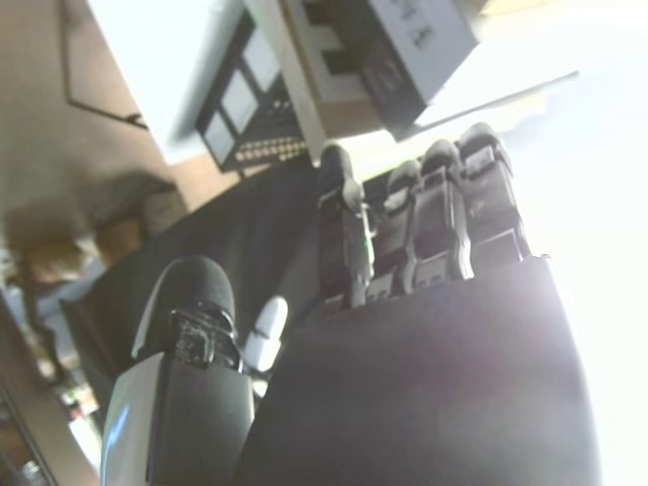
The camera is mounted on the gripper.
Let me know how far beyond the spot at (109, 23) the spot at (179, 42) sits along the viewing direction. -> It's 5.6cm deeper.
How far back from the lens is the spot at (86, 260)? -> Depth: 291.7cm.
how far apart the spot at (130, 275) and the spot at (156, 85) -> Roughly 75.1cm.
What distance separates the spot at (443, 65) from the camera? -> Close to 11.9cm.
Of the spot at (410, 83) and the spot at (156, 85), which has the smaller depth? -> It's the spot at (410, 83).
